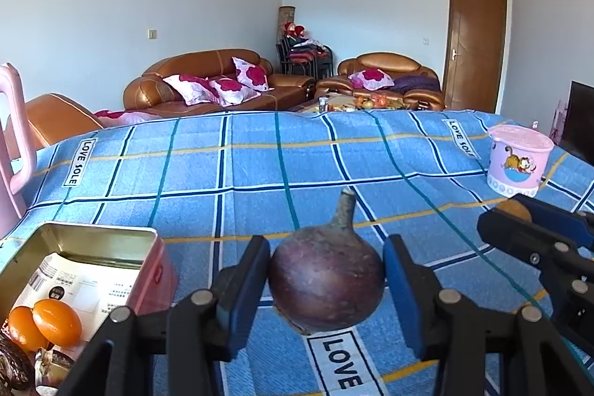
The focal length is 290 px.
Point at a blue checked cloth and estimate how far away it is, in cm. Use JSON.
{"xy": [212, 181], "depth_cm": 32.5}
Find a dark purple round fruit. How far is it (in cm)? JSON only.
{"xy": [324, 273], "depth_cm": 9.7}
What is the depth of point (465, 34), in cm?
345.0
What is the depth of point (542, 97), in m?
2.581
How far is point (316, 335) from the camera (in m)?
0.168
